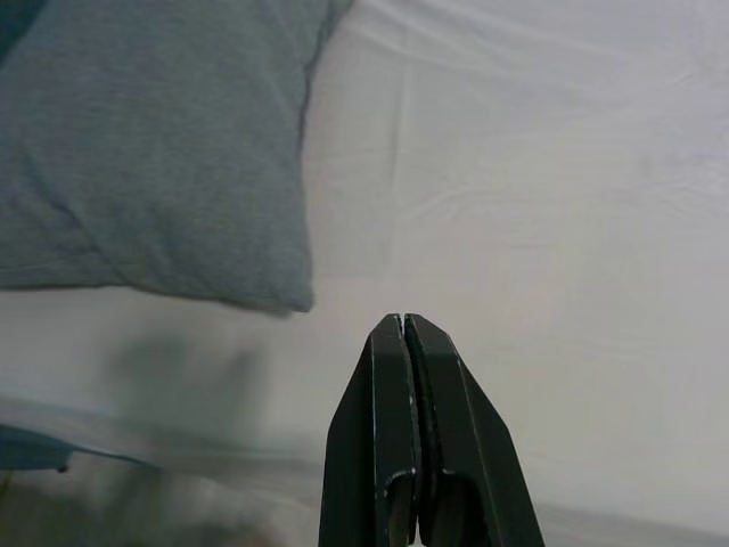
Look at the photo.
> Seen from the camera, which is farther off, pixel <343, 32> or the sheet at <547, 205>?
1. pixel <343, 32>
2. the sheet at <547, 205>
1.
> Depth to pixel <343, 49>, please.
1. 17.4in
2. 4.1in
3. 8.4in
1.
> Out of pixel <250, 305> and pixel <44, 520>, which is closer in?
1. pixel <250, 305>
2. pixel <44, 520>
1.
